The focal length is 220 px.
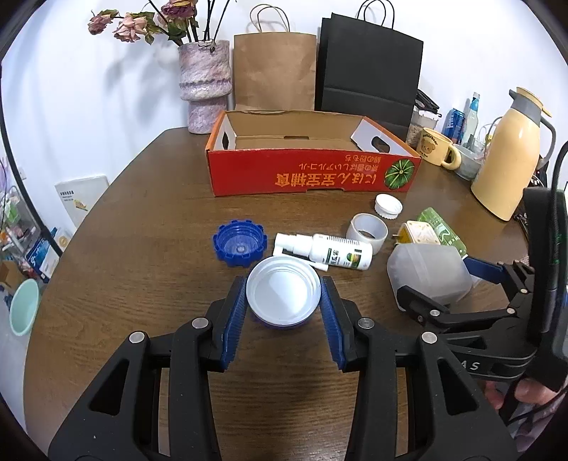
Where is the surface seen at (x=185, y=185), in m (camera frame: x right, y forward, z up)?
(-0.150, 0.312, 0.061)

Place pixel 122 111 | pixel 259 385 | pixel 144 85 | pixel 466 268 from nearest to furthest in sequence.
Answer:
pixel 259 385, pixel 466 268, pixel 144 85, pixel 122 111

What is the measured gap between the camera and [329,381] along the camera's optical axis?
0.436 ft

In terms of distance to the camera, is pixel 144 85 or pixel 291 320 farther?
pixel 144 85

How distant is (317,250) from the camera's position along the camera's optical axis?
0.665 ft

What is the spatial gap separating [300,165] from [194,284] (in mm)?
189

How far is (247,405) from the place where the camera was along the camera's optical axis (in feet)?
0.380

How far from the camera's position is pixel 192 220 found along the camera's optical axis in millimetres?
255

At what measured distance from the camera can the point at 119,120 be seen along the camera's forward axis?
1.656ft

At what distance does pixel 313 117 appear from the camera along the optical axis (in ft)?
1.445

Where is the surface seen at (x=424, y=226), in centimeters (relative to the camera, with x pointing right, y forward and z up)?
(17.0, 22.2, -0.2)

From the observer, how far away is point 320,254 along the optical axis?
20.2 cm

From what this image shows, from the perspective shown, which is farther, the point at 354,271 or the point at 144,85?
the point at 144,85

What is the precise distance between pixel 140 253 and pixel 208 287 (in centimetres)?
10.0

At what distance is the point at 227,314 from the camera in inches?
3.20

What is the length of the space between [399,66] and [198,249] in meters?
0.571

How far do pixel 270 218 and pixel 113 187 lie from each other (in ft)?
1.002
